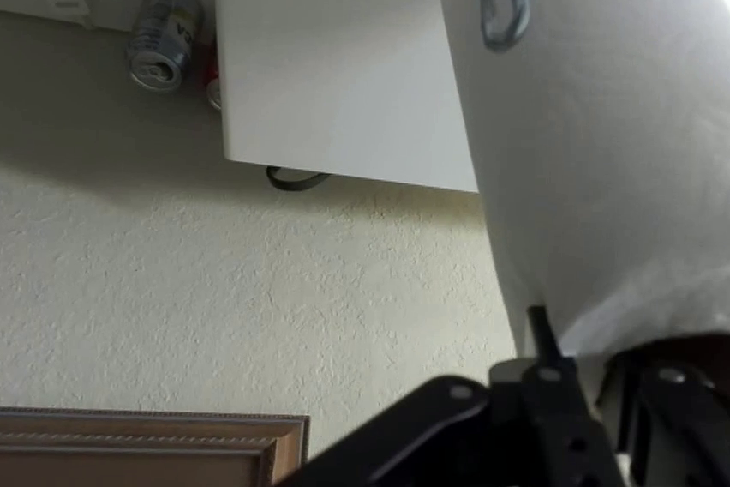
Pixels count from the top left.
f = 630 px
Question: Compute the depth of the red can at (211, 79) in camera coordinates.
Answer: The camera is 0.681 m from the red can at (211, 79).

